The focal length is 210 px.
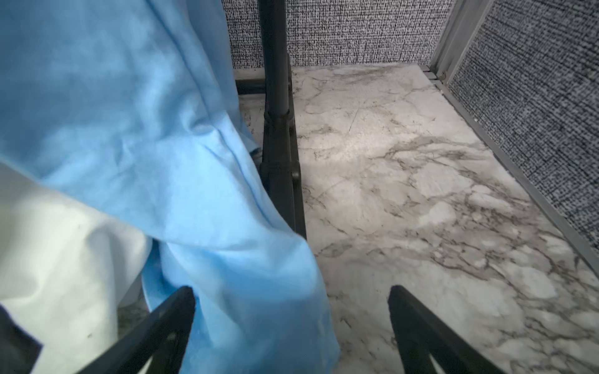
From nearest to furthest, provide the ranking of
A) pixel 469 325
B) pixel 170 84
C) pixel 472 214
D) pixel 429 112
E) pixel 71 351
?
pixel 170 84, pixel 71 351, pixel 469 325, pixel 472 214, pixel 429 112

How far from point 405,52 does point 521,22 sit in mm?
155

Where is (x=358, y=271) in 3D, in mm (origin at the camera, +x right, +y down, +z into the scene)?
(52, 65, 162)

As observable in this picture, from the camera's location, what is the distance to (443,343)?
0.064 metres

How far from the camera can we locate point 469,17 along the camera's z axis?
339mm

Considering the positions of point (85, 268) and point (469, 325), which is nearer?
point (85, 268)

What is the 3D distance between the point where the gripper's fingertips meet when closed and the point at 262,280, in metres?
0.024

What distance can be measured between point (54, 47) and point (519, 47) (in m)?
0.456

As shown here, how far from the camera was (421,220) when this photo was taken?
189 mm

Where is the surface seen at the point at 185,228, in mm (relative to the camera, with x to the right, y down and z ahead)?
(-53, 22, 104)

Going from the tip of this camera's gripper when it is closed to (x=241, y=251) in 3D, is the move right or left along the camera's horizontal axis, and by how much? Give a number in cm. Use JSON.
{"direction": "left", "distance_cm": 2.7}

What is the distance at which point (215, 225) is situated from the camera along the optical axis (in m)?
0.105

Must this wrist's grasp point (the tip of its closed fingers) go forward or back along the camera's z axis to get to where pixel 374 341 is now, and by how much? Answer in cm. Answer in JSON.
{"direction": "forward", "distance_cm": 4.0}

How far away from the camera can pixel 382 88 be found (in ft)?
1.082

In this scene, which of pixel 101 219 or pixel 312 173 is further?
pixel 312 173

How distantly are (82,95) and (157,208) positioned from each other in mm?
49

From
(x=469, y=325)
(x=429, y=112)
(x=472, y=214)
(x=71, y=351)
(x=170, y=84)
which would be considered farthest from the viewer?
(x=429, y=112)

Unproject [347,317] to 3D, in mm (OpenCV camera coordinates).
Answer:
(38, 87, 144)

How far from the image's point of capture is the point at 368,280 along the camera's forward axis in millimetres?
158

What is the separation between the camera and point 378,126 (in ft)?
0.899

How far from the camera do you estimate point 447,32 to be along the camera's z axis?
370 mm

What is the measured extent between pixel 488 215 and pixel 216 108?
242mm

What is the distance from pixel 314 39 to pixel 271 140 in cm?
27.6

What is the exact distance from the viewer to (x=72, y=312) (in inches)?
4.10

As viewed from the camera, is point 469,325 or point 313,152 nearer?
point 469,325

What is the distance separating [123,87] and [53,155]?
0.037m

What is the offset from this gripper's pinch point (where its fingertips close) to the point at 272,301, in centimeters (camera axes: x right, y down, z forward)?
(-1.1, 0.9, 1.5)
